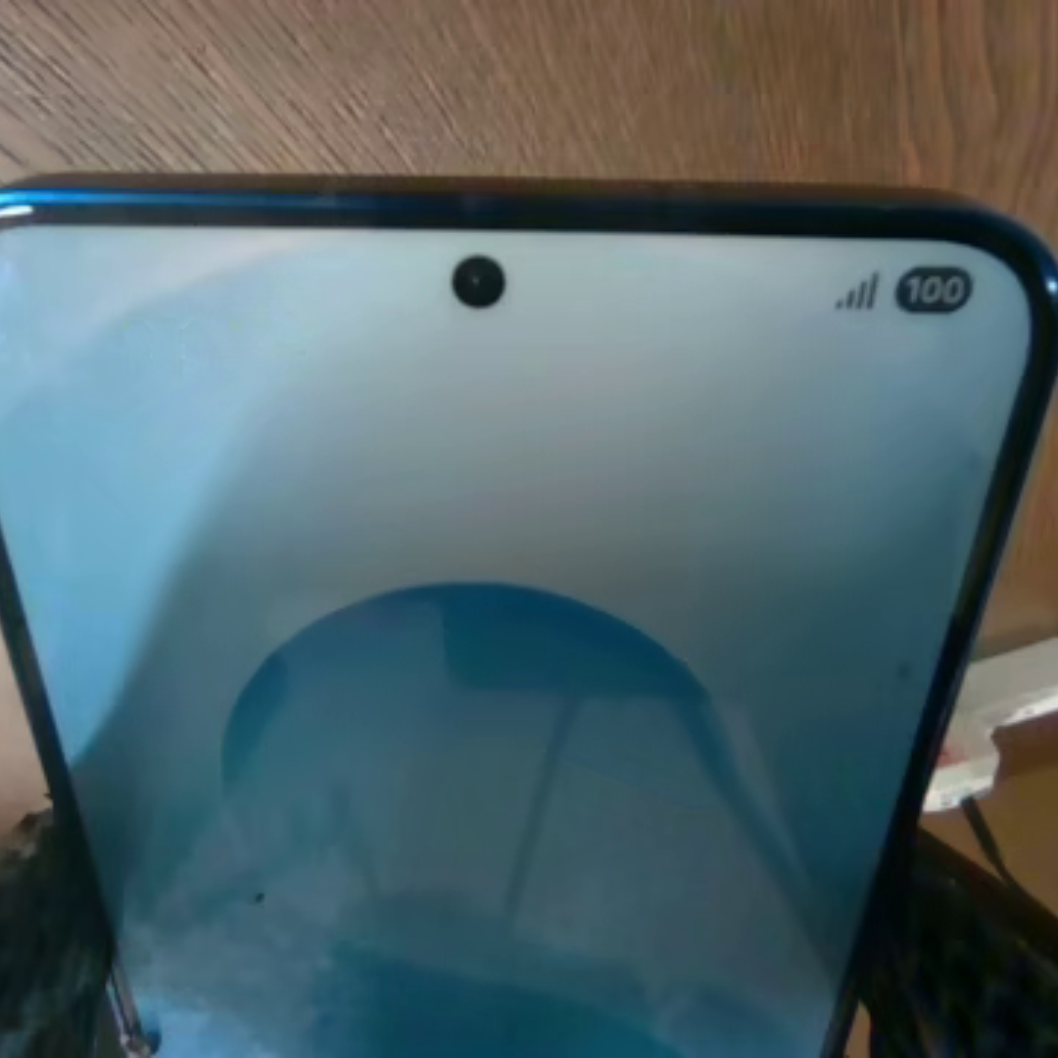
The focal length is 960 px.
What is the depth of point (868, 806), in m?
0.082
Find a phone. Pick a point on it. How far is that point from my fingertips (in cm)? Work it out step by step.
Where the fingertips would meet: at (491, 868), depth ≈ 9.5 cm
Phone: at (489, 483), depth ≈ 6.9 cm
Ahead = object depth - fingertip depth = 6.9 - 9.5 = -2.6 cm
Right of the fingertips ≈ 0.0 cm
Down from the fingertips ≈ -3.7 cm
Straight-line distance = √(ahead² + right² + down²) = √((-2.6)² + 0.0² + (-3.7)²) = 4.5 cm
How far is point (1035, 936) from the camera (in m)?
0.070
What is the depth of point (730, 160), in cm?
17.8
